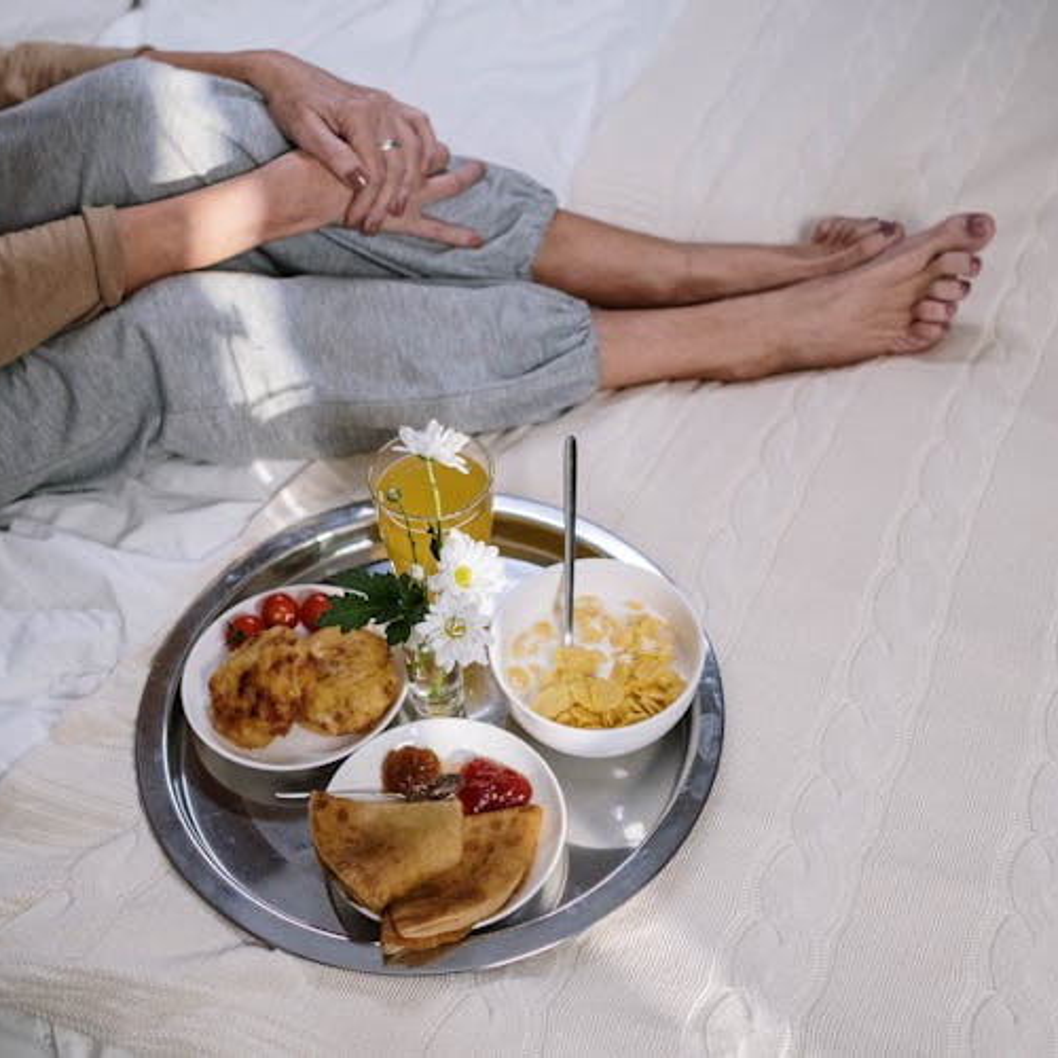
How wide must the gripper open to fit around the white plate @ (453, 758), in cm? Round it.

Something like 15 centimetres.

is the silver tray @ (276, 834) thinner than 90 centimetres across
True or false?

True.

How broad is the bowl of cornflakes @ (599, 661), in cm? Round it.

14 centimetres

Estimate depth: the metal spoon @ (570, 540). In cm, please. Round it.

About 106 centimetres.

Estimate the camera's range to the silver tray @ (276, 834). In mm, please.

I'd say 1066 millimetres.

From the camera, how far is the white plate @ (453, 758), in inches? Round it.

It's 42 inches away.

